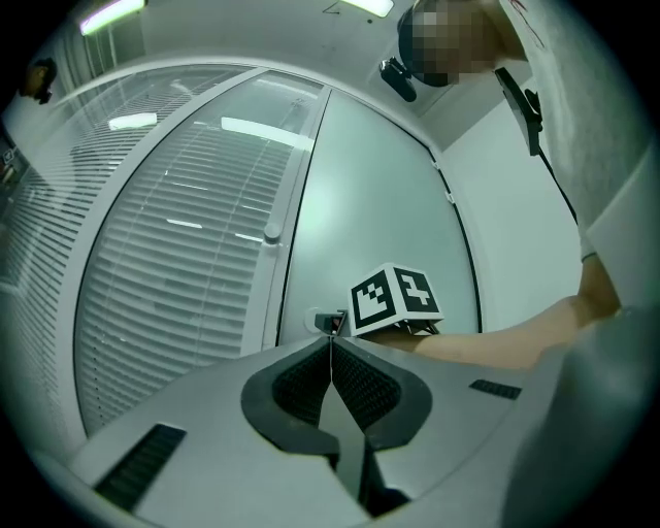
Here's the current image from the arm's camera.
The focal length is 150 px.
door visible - YES.
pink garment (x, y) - Can't see any pink garment.
